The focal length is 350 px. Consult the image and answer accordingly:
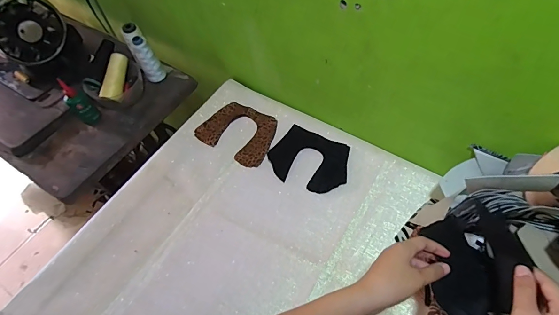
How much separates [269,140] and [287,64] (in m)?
0.16

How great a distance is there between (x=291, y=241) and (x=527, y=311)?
0.38 m

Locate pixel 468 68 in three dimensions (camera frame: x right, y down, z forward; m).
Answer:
(0.258, -0.120, 0.450)

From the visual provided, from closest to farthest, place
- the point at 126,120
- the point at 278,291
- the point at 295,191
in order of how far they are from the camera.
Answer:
the point at 278,291 → the point at 295,191 → the point at 126,120

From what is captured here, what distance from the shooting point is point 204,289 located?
593 mm

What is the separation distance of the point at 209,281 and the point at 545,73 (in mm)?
577

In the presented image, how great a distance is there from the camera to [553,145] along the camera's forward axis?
1.480 ft

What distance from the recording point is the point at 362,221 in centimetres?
62.1

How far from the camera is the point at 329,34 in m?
0.57

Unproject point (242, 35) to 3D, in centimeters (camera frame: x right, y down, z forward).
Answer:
(-7.3, -24.8, 71.5)

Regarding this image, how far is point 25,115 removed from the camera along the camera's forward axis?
32.58 inches

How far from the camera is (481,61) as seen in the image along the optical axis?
16.91 inches

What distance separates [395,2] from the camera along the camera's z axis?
1.478 feet

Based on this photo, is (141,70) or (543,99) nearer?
(543,99)

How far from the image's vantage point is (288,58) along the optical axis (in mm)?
682

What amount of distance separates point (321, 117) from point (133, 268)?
0.46 metres

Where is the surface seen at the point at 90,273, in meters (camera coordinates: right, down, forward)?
(-0.323, 0.201, 0.631)

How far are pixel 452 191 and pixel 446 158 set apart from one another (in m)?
0.09

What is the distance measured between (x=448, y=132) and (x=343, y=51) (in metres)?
0.22

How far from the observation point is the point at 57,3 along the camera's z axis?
1.12 m

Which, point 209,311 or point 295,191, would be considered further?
point 295,191

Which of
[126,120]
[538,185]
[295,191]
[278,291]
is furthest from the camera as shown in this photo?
[126,120]

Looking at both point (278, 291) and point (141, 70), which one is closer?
point (278, 291)
